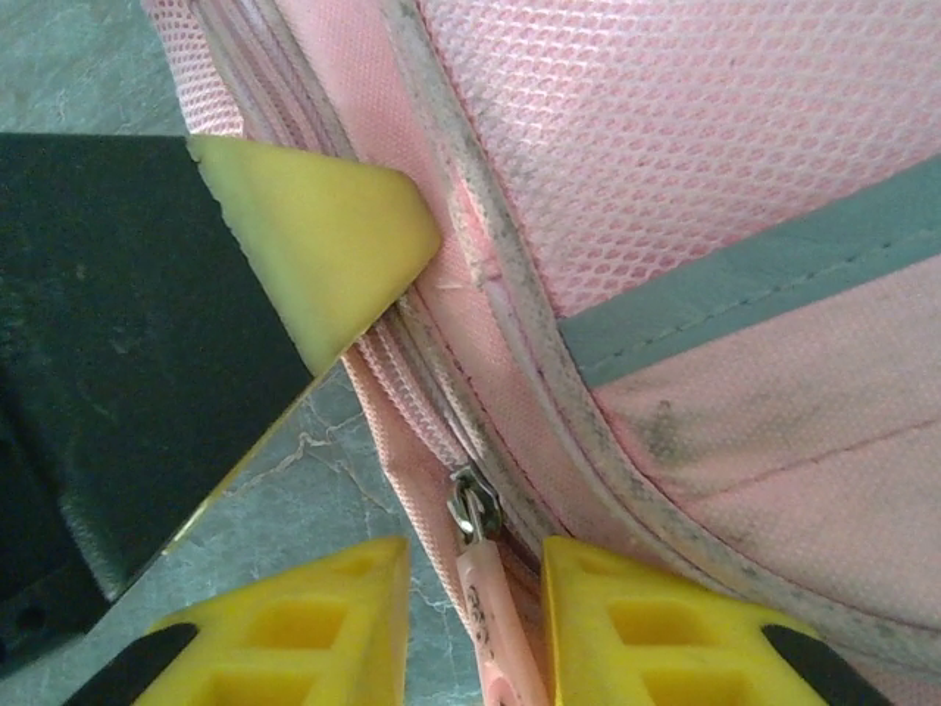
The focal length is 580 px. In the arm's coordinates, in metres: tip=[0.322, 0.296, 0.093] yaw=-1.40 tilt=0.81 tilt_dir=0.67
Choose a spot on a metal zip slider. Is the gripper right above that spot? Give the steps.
Metal zip slider: pixel (474, 508)
Where the gripper would land: (508, 556)
Error right in the image ~ -0.008 m
Error up in the image ~ 0.008 m
Image right, in the arm's axes = (cos(yaw), sin(yaw)) = (cos(-1.40), sin(-1.40)) = (0.170, -0.985)
Image up, in the arm's axes = (-sin(yaw), cos(yaw)) = (0.985, 0.170)
Move = error right * image right + error up * image up = -0.008 * (0.170, -0.985) + 0.008 * (0.985, 0.170) = (0.007, 0.009) m
Goal = tip + move = (0.322, 0.296) + (0.007, 0.009) = (0.329, 0.305) m
Distance to move = sqrt(0.007**2 + 0.009**2) = 0.011 m
Lined up (within 0.02 m)? 0.011 < 0.02, so yes
